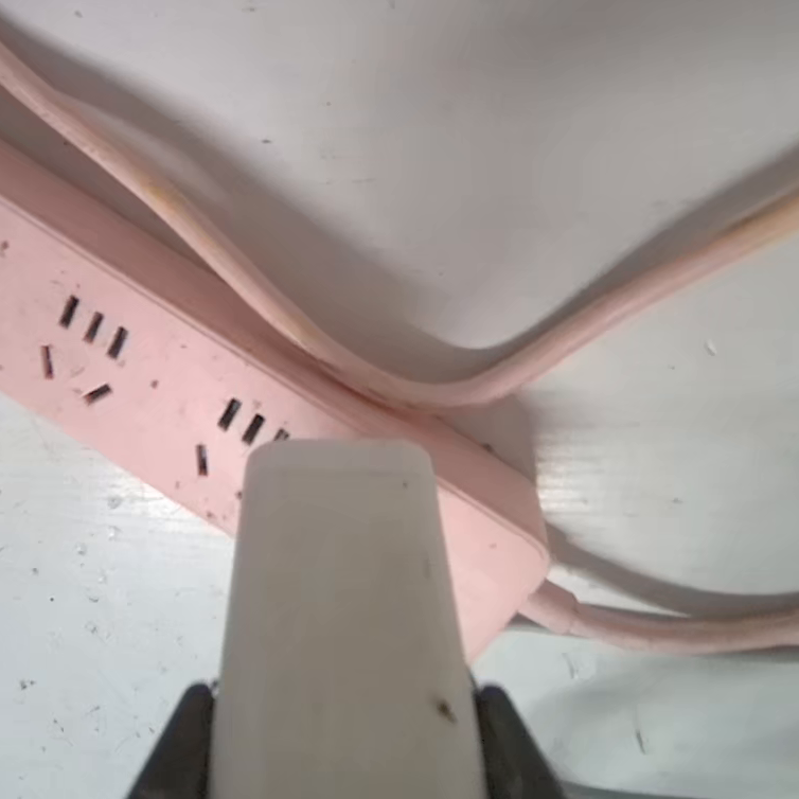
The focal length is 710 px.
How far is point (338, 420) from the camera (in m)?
0.16
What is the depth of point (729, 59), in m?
0.14
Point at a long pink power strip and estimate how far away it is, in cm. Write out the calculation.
Pixel: (105, 333)
Edge pixels: (31, 407), (143, 232)
Apparent size = √((143 - 31)² + (407 - 232)²) = 208 px
Real size ≈ 4.7 cm
Depth = focal length × real size / apparent size = 710 × 4.7 / 208 = 16.0 cm
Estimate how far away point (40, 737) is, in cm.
25.4
